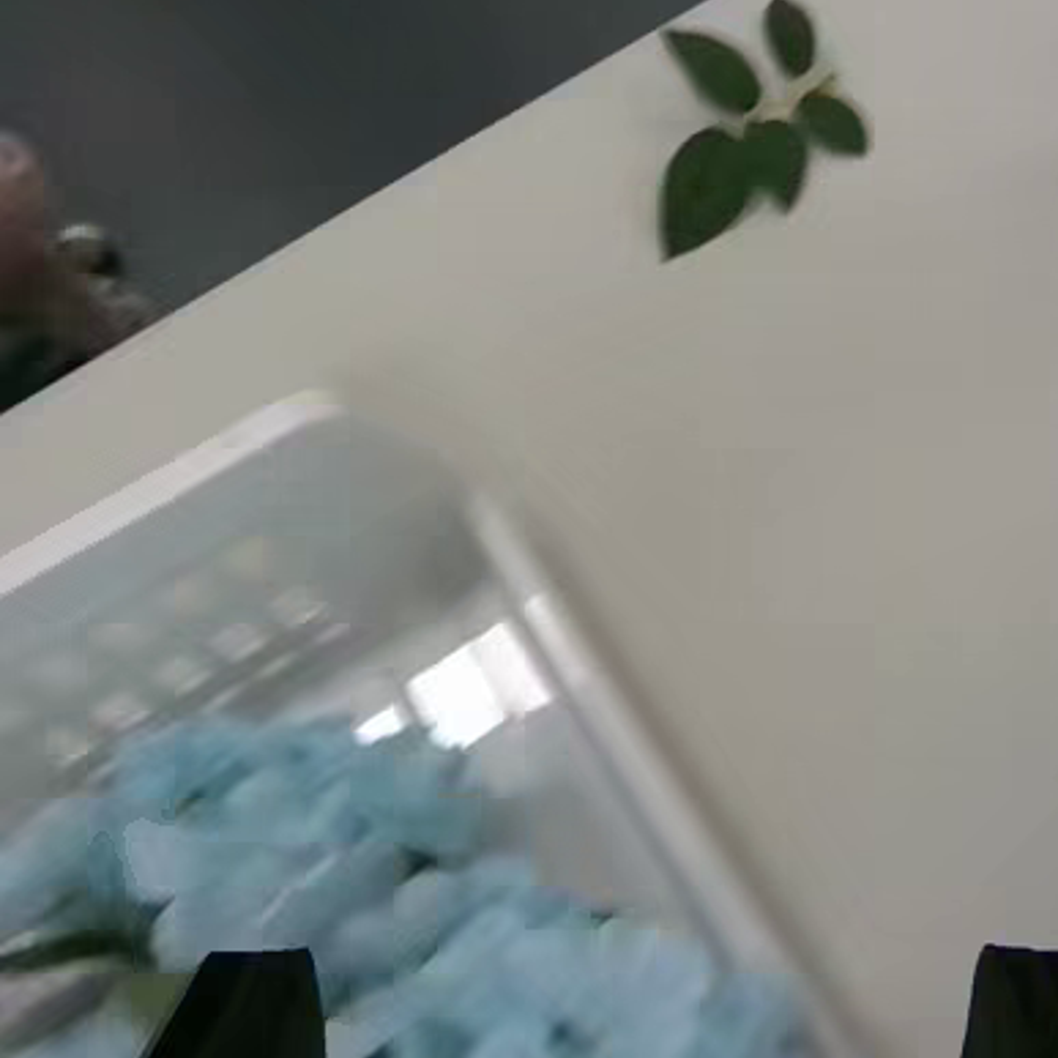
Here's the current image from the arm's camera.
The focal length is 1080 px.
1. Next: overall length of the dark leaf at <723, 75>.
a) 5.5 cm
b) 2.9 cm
a) 5.5 cm
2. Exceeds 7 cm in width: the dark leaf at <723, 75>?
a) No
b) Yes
a) No
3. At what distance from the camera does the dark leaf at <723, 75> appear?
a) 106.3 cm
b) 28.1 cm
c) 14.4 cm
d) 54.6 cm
d) 54.6 cm
